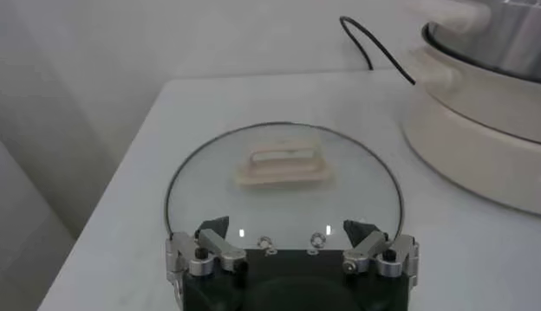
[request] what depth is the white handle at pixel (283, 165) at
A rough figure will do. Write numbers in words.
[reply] Three hundred twenty-six millimetres
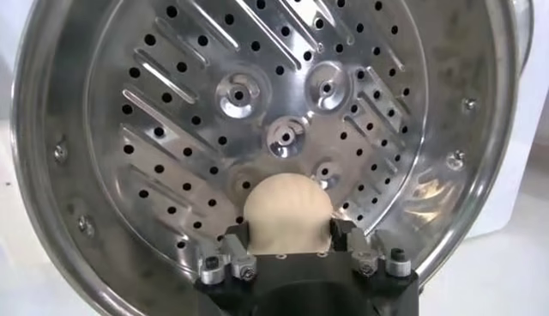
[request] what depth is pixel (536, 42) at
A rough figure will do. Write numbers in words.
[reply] Four hundred forty-eight millimetres
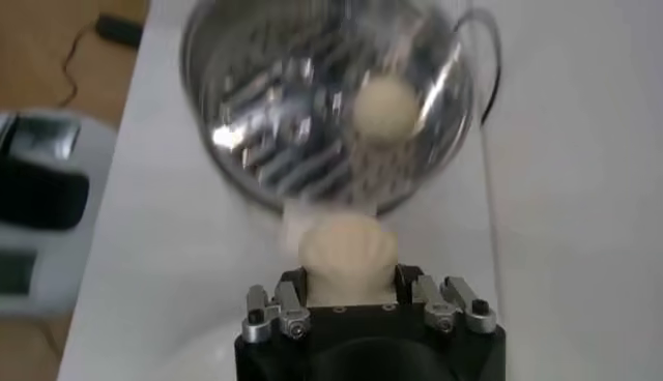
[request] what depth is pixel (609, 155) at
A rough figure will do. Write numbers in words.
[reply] Six hundred fifty-one millimetres
